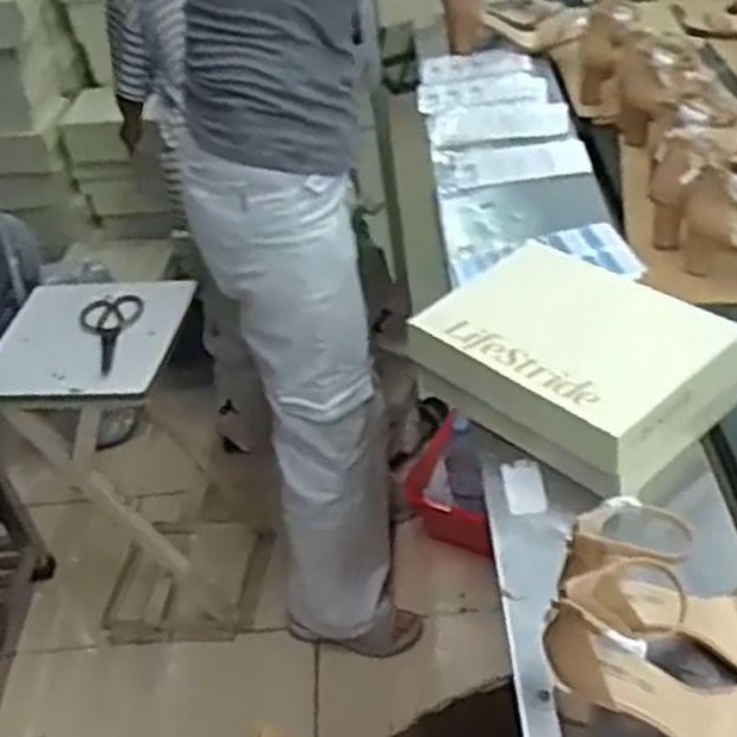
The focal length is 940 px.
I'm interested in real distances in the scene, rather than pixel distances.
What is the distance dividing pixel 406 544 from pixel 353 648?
1.046 feet

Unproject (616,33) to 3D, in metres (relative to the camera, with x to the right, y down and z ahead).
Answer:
(0.414, -0.555, 1.622)

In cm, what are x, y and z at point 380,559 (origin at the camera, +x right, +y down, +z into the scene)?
(2.2, 36.0, 175.4)

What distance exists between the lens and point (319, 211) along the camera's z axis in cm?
131.3

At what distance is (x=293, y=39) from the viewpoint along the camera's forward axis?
1.17m

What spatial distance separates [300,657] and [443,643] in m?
0.28

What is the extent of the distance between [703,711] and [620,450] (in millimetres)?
255

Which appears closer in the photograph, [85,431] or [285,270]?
[285,270]

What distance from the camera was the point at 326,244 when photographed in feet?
4.40

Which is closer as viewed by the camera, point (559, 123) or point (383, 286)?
point (559, 123)

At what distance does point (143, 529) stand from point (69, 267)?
2.820ft

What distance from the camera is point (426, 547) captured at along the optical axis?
202.2 centimetres

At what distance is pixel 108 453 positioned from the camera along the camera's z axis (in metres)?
2.35

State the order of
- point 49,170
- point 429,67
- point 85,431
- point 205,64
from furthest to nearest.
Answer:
point 49,170 > point 429,67 > point 85,431 > point 205,64

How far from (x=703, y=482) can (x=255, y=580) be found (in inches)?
45.39

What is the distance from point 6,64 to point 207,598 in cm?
151.6

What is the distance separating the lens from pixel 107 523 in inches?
80.77

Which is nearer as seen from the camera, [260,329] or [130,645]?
[260,329]

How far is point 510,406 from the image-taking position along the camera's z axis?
37.93 inches

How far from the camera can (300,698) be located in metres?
1.73

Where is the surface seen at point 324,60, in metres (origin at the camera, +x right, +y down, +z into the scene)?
(-0.055, -0.388, 1.239)

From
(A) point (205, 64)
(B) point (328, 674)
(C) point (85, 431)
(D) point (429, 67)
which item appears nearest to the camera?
(A) point (205, 64)

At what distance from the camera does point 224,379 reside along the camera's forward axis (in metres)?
2.26
